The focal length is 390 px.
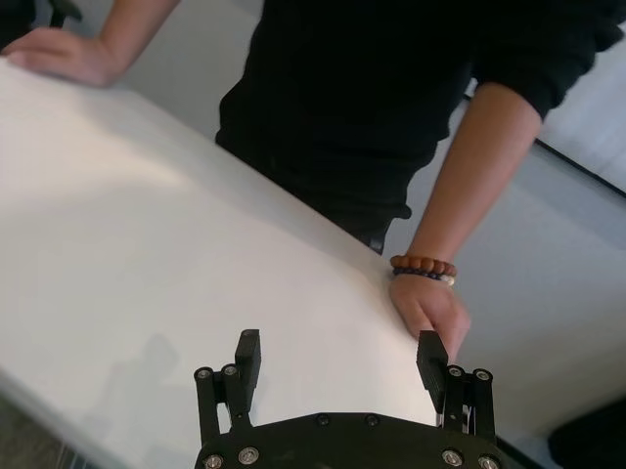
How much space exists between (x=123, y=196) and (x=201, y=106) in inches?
47.48

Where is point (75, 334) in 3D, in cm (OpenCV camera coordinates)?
(-13.8, 5.7, 22.2)

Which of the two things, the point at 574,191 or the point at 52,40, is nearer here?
the point at 52,40

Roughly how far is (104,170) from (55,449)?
799 millimetres

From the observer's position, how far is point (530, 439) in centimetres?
146.1

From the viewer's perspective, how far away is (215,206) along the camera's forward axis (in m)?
0.410

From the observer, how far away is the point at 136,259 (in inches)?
11.54

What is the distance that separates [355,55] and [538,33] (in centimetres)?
20.6

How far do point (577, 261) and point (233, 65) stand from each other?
129.8 cm

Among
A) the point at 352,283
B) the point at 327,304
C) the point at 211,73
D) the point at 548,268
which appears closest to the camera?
the point at 327,304

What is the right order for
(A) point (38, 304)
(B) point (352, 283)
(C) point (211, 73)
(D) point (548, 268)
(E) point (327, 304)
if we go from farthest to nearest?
(C) point (211, 73) > (D) point (548, 268) > (B) point (352, 283) > (E) point (327, 304) > (A) point (38, 304)

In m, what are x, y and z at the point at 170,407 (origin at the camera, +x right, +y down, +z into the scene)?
(-0.080, 0.097, 0.216)

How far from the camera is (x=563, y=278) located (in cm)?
122.0

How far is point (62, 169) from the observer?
1.094ft

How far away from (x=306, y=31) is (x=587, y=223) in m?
1.076

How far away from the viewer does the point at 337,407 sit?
0.278 meters

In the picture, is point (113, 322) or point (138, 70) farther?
point (138, 70)

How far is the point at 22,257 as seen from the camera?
244 mm

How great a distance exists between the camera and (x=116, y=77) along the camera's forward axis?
0.519m

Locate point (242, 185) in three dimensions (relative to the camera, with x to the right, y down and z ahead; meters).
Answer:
(-0.088, -0.064, 0.481)

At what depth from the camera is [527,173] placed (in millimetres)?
1157

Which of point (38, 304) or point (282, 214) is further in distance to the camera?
point (282, 214)

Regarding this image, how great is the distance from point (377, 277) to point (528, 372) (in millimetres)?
1223
